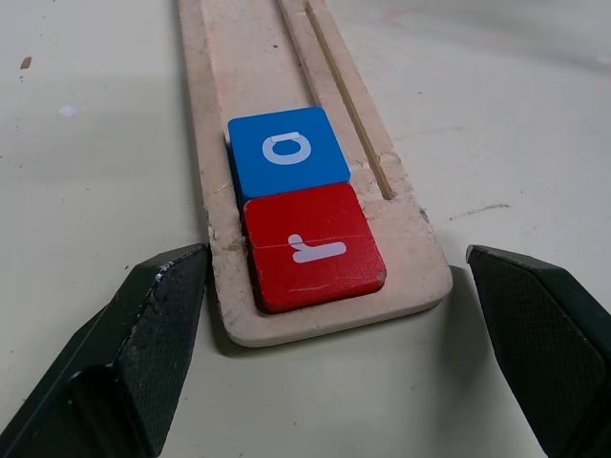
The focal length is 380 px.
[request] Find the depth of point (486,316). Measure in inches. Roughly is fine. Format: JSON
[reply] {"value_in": 4}
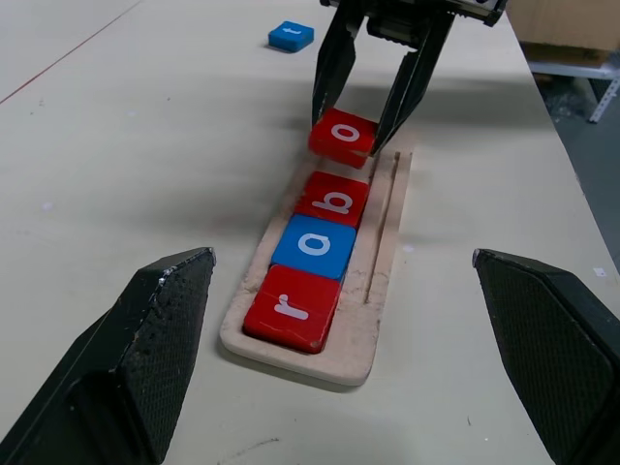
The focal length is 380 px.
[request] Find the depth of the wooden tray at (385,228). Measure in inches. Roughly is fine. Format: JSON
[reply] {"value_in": 7}
